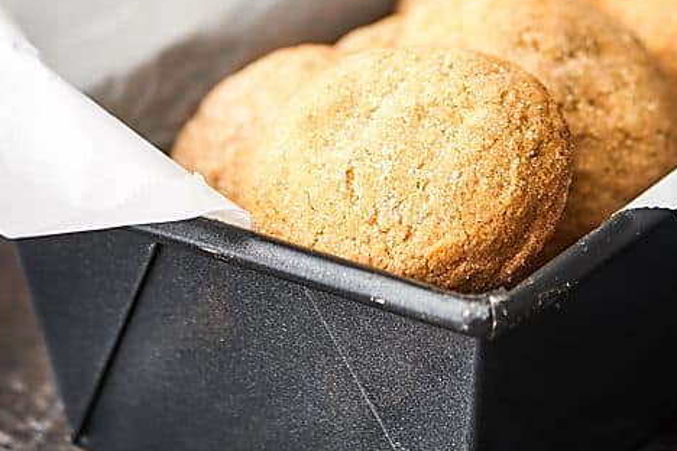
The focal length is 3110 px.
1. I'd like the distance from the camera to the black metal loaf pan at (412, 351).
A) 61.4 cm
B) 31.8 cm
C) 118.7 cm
A
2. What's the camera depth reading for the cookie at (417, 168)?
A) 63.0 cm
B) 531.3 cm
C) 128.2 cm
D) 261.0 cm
A
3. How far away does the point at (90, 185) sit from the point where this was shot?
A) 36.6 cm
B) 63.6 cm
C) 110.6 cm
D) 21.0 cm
B
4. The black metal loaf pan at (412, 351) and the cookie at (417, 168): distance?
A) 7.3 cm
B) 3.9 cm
B
